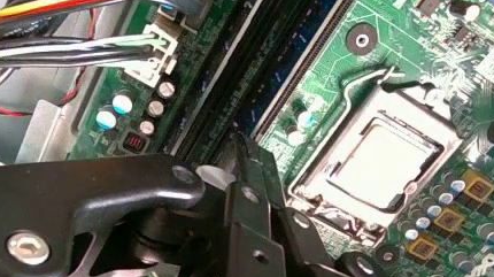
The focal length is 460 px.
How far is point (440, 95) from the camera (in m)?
0.181
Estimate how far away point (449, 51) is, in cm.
17.4
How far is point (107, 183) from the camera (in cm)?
9.9
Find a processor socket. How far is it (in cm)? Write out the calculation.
Pixel: (380, 155)
Edges: (323, 223), (433, 93)
Apparent size = √((433 − 323)² + (223 − 93)²) = 170 px
Actual size ≈ 7.1 cm
Distance from the camera = focal length × actual size ÷ apparent size = 460 × 7.1 ÷ 170 = 19.2 cm
